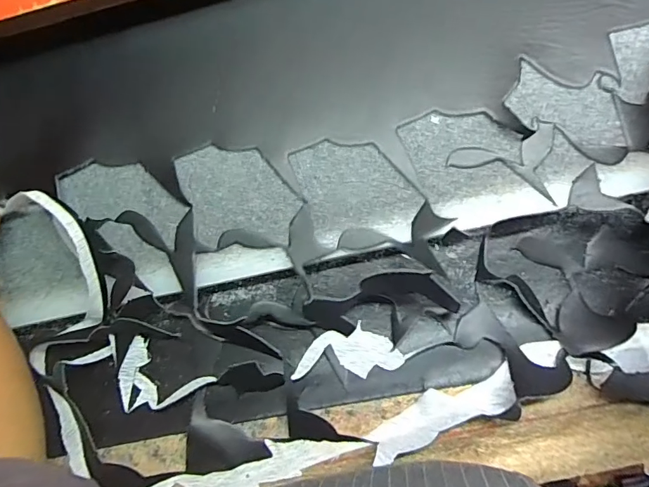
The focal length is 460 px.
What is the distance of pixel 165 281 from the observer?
1.450 feet

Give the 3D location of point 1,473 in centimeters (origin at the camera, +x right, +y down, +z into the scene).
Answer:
(-22.8, 16.2, 31.2)

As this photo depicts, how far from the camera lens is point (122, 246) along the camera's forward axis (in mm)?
448

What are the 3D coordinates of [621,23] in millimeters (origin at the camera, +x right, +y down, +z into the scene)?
(283, -210, 449)

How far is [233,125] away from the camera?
45.9 centimetres

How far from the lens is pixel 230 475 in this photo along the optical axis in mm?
434

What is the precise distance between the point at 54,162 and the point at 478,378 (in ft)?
1.578

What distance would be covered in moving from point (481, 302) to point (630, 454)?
0.171 m

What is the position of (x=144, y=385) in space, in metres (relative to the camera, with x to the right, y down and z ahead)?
(-0.187, 0.147, 0.466)

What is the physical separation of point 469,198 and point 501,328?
129mm

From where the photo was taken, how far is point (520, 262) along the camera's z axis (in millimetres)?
472

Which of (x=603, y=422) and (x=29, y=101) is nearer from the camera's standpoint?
(x=603, y=422)

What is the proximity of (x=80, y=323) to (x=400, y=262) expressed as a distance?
13.43 inches

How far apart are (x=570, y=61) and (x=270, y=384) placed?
0.427 metres

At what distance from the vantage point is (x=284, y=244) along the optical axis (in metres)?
0.448

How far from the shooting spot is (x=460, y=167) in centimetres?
44.8

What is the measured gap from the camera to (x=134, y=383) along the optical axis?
46.4 centimetres

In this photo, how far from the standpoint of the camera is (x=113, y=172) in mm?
457

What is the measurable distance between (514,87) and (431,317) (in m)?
0.237
